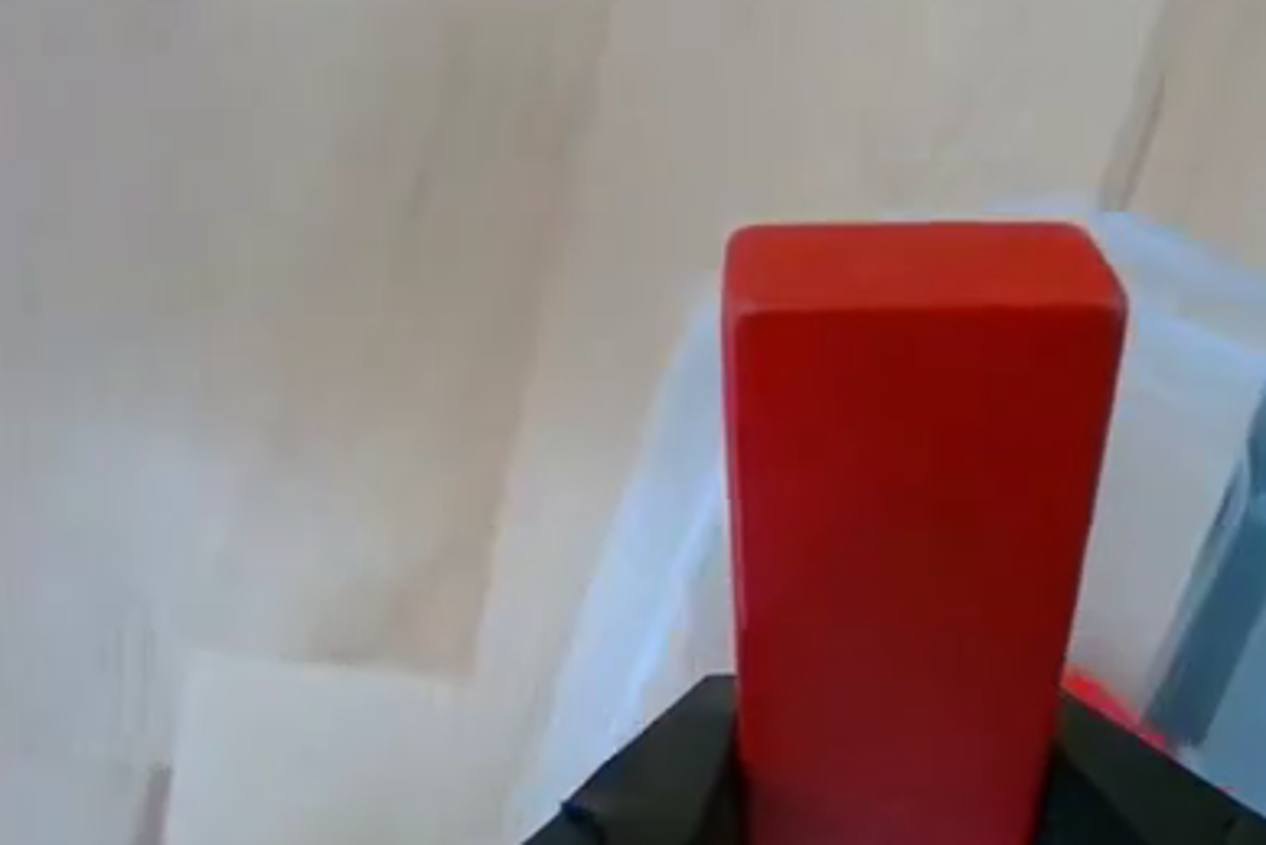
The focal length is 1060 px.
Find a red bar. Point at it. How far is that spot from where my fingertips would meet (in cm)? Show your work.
Where the fingertips would meet: at (879, 733), depth: about 11.0 cm
Red bar: at (921, 337), depth: about 6.7 cm
Forward = object depth - fingertip depth = 6.7 - 11.0 = -4.3 cm
Right of the fingertips: about -0.1 cm
Down from the fingertips: about -3.2 cm
Straight-line distance = sqrt(forward^2 + right^2 + down^2) = sqrt((-4.3)^2 + (-0.1)^2 + (-3.2)^2) = 5.4 cm
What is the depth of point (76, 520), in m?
0.159
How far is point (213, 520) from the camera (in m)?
0.164
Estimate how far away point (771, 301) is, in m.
0.066
